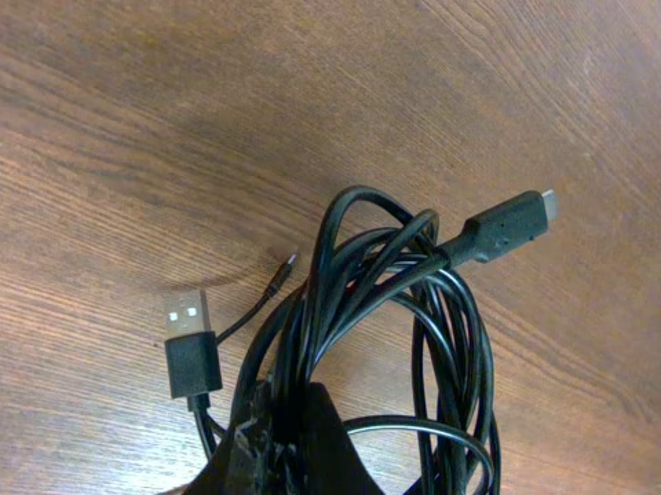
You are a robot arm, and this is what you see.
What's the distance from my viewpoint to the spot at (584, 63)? From the viewpoint of this photo, the spot at (584, 63) is 34.2 centimetres away.
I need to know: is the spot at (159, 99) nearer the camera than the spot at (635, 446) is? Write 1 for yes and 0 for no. 1
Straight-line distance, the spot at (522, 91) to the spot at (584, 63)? The straight-line distance between the spot at (522, 91) and the spot at (584, 63) is 6.8 centimetres.
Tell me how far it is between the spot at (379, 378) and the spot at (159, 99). The 3D distance between the spot at (379, 378) and the spot at (159, 99) comes to 21.5 centimetres.
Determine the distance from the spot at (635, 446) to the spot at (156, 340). The distance from the spot at (635, 446) to the spot at (156, 340) is 53.3 centimetres.
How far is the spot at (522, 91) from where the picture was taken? In camera coordinates, the spot at (522, 91) has a depth of 31.5 centimetres.
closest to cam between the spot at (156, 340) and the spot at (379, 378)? Between the spot at (379, 378) and the spot at (156, 340), the nearer to the camera turns out to be the spot at (156, 340).
